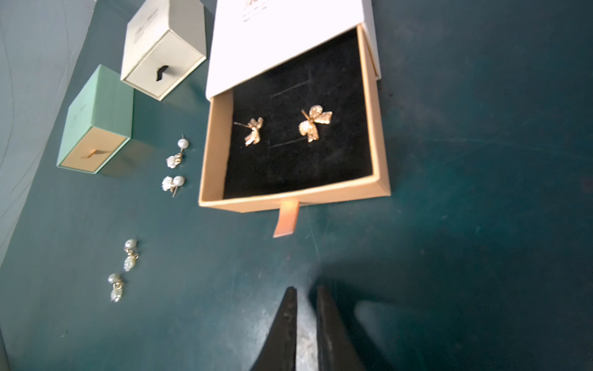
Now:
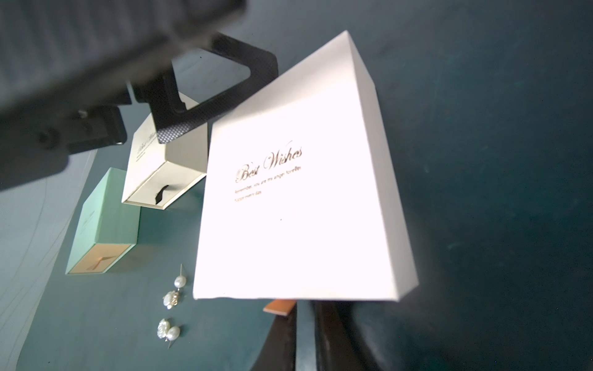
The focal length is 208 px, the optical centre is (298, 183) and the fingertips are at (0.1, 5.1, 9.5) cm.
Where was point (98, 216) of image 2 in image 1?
[92, 104]
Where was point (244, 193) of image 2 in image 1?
[252, 13]
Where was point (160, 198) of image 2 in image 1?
[160, 76]
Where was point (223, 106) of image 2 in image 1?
out of view
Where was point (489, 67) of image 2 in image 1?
out of view
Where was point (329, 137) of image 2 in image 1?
out of view
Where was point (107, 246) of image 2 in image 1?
[103, 134]
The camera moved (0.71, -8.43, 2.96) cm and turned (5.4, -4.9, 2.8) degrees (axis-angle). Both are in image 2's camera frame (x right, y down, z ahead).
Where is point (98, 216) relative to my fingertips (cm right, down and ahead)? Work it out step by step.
Same point in image 1: (92, 104)
Lens distortion: small, but non-square pixels can throw off triangulation
Estimated depth ≈ 23.3 cm
Right of the camera ≈ -22.5 cm
Down from the camera ≈ 3.5 cm
From the fingertips = (right, down, depth) − fingertips = (-22.5, 3.5, 23.3) − (0.1, 5.1, 9.5) = (-22.6, -1.6, 13.8) cm
Between the fingers? no
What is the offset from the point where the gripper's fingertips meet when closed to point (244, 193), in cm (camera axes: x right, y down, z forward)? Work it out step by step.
Same point in image 1: (252, 13)
Lens distortion: small, but non-square pixels can throw off triangulation
Estimated depth ≈ 10.3 cm
Right of the camera = (x − centre x) × depth / focal length = (244 − 298) × 10.3 / 208 = -2.7 cm
Down from the camera = (y − centre y) × depth / focal length = (193 − 183) × 10.3 / 208 = 0.5 cm
From the fingertips = (right, down, depth) − fingertips = (-2.7, 0.5, 10.3) − (0.1, 5.1, 9.5) = (-2.8, -4.6, 0.8) cm
Between the fingers? no
